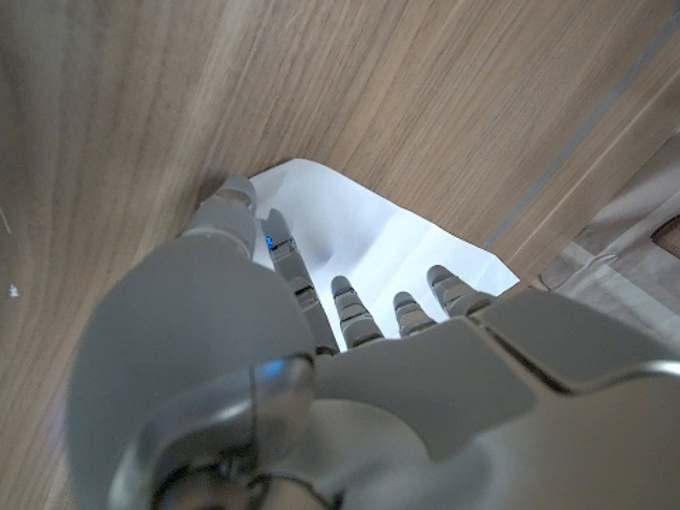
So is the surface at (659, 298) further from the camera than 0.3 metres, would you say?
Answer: yes
